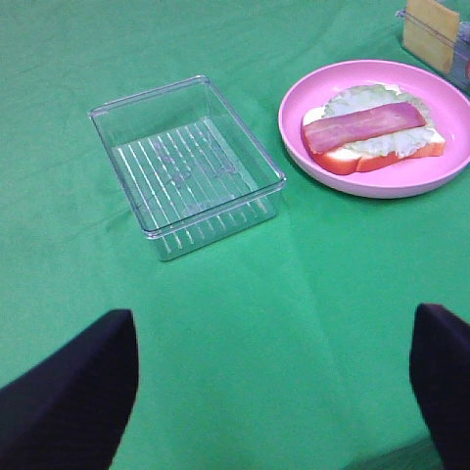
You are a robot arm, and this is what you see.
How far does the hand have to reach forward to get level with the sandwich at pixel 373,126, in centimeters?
39.9 centimetres from the fingertips.
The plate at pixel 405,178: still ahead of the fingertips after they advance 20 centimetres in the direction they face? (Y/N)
Y
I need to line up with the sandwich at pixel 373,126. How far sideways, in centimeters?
About 11.1 centimetres right.
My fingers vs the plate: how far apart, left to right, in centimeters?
I'd say 14.1 centimetres right.
